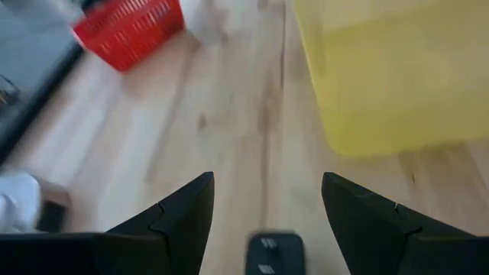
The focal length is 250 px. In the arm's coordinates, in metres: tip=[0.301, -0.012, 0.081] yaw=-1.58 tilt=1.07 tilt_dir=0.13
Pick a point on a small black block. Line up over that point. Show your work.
Small black block: at (276, 252)
Going straight down, the gripper lands at: (290, 240)
Error right in the image ≈ -0.005 m
Error up in the image ≈ -0.018 m
Image right, in the arm's axes = (cos(yaw), sin(yaw)) = (cos(-1.58), sin(-1.58)) = (-0.009, -1.000)
Image up, in the arm's axes = (-sin(yaw), cos(yaw)) = (1.000, -0.009)
Move = error right × image right + error up × image up = -0.005 × (-0.009, -1.000) + (-0.018) × (1.000, -0.009) = (-0.018, 0.005) m
Goal = tip + move = (0.301, -0.012) + (-0.018, 0.005) = (0.283, -0.007) m
Distance to move = √((-0.018)² + 0.005²) = 0.019 m
Already lined up (within 0.02 m)? 0.019 < 0.02, so yes
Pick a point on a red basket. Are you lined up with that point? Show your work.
Red basket: at (131, 30)
Going straight down, the gripper lands at: (290, 240)
Error right in the image ≈ -0.177 m
Error up in the image ≈ 0.272 m
Image right, in the arm's axes = (cos(yaw), sin(yaw)) = (cos(-1.58), sin(-1.58)) = (-0.009, -1.000)
Image up, in the arm's axes = (-sin(yaw), cos(yaw)) = (1.000, -0.009)
Move = error right × image right + error up × image up = -0.177 × (-0.009, -1.000) + 0.272 × (1.000, -0.009) = (0.274, 0.175) m
Goal = tip + move = (0.301, -0.012) + (0.274, 0.175) = (0.575, 0.163) m
Distance to move = √(0.274² + 0.175²) = 0.325 m
Lined up (within 0.02 m)? 0.325 ≥ 0.02, so no
